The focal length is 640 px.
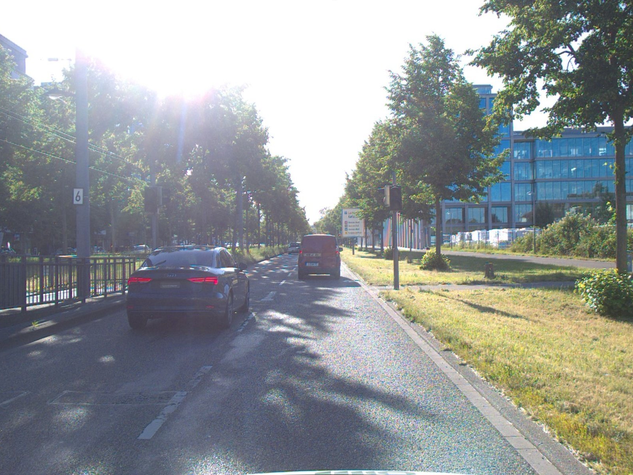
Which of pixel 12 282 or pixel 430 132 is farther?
pixel 430 132

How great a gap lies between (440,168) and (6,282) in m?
22.4

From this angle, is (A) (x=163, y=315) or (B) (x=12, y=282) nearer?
(A) (x=163, y=315)

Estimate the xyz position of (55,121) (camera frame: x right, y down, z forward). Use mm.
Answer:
(-17099, -7211, 42182)

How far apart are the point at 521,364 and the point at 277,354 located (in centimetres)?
336

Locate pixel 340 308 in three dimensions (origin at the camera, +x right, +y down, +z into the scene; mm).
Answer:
(560, 1588, 15010)

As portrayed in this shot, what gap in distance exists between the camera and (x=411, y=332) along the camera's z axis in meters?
11.1

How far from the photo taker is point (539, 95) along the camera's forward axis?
1532 cm

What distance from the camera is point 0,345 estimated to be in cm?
889

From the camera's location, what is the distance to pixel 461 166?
3029cm

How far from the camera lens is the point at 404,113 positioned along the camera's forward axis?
3258cm

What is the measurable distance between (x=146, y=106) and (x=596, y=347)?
656 inches

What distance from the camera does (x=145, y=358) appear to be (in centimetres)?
866

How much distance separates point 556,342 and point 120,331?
22.9 feet

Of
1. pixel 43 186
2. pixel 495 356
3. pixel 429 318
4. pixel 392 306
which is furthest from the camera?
pixel 43 186

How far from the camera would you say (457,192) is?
31.3 meters

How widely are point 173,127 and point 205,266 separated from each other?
1153 centimetres

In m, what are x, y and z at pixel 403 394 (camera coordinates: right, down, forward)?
(0.89, 1.54, 6.58)

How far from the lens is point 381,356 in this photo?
875 centimetres

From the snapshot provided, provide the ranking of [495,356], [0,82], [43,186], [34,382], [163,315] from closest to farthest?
1. [34,382]
2. [495,356]
3. [163,315]
4. [0,82]
5. [43,186]

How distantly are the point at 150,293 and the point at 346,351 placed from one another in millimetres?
3185

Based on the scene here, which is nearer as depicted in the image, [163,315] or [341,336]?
[163,315]

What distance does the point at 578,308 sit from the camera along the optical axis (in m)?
14.2
